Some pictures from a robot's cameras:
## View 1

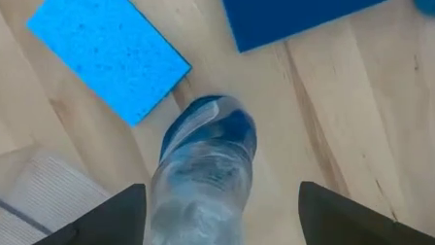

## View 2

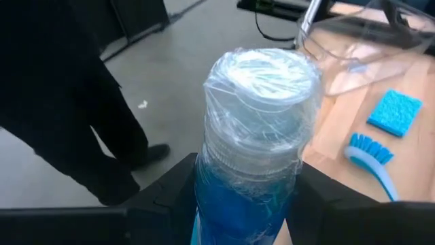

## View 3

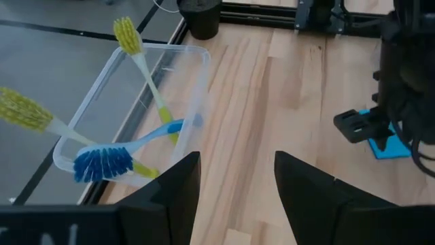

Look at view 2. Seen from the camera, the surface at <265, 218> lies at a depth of 83 mm.
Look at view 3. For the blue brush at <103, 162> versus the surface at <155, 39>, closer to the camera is the blue brush at <103, 162>.
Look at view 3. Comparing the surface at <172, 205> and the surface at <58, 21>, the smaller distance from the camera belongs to the surface at <172, 205>.
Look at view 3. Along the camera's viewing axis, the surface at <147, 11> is 2243 mm out.
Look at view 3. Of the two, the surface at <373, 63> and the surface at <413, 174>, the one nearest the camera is the surface at <413, 174>.
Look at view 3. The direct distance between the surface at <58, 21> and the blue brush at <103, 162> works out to 2782 mm.
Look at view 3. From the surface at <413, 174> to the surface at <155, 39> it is 2056 mm.
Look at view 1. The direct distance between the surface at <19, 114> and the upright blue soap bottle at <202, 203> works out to 213 mm.
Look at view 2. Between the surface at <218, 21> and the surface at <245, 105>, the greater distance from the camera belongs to the surface at <218, 21>.
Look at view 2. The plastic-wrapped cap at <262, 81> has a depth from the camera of 74 mm.
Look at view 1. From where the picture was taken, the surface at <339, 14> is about 221 mm away.
